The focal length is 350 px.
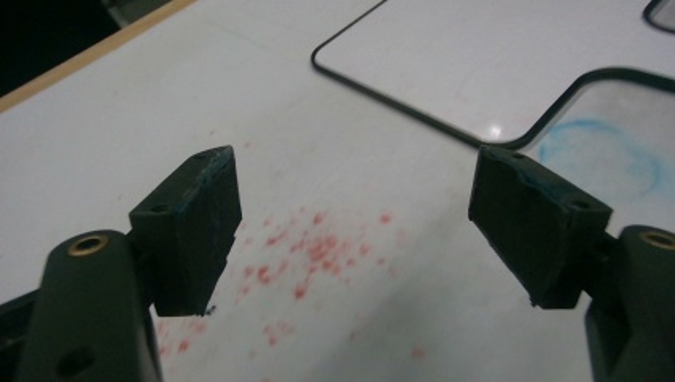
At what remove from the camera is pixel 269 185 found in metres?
0.19

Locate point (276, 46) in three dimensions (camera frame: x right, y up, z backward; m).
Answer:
(-0.049, 0.115, -0.274)

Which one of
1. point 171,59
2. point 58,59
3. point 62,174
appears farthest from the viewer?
point 58,59

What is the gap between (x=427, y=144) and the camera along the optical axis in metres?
0.18

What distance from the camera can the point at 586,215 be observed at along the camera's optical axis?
0.07m

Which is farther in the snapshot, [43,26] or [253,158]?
[43,26]

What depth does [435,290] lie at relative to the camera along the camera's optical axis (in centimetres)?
13.7

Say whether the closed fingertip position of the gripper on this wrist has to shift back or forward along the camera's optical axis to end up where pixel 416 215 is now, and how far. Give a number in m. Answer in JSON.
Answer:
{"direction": "forward", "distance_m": 0.051}

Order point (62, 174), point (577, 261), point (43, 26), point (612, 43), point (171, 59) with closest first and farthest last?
1. point (577, 261)
2. point (612, 43)
3. point (62, 174)
4. point (171, 59)
5. point (43, 26)

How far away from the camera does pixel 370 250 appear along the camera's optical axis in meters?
0.15

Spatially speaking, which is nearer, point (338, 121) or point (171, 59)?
point (338, 121)

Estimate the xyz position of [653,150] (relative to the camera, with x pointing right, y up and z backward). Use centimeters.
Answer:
(14.0, 1.8, -15.2)

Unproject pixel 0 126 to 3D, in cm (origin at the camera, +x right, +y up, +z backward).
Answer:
(-28.7, 5.5, -29.2)

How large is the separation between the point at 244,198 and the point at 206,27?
0.22 metres

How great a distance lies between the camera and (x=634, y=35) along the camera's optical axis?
190mm

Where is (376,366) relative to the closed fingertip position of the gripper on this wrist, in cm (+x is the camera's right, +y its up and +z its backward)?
(0.9, -6.9, -1.8)

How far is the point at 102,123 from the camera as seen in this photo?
10.36 inches

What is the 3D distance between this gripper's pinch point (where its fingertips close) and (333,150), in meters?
0.09

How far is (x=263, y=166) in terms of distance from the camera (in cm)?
19.8

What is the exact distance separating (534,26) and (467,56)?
48 millimetres

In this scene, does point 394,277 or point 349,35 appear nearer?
point 394,277

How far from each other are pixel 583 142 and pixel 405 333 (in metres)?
0.12

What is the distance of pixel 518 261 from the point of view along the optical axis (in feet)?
0.27

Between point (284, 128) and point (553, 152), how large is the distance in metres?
0.15

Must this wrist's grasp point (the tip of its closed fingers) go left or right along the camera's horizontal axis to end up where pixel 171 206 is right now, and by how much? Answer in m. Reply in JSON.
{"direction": "left", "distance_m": 0.039}

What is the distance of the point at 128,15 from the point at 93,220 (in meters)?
1.56

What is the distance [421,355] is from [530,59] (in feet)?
0.57
